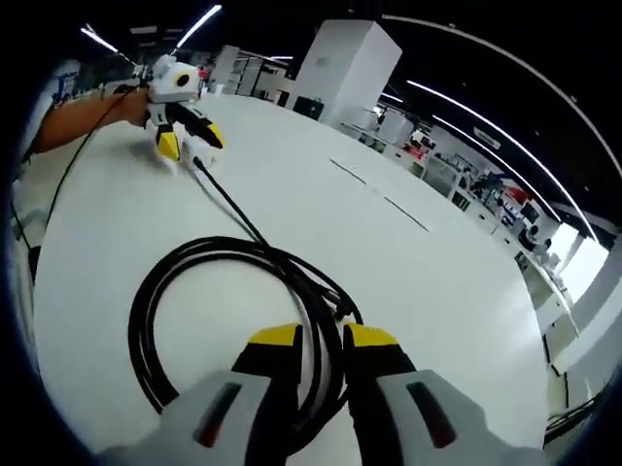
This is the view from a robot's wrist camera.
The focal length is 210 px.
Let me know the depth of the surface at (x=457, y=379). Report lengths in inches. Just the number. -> 5.1
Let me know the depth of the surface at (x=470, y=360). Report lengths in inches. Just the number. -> 6.0
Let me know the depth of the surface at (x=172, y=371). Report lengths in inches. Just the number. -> 2.9
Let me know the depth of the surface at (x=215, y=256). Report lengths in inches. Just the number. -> 5.9
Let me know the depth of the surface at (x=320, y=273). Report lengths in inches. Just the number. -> 6.7
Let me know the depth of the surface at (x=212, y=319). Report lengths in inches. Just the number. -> 4.5
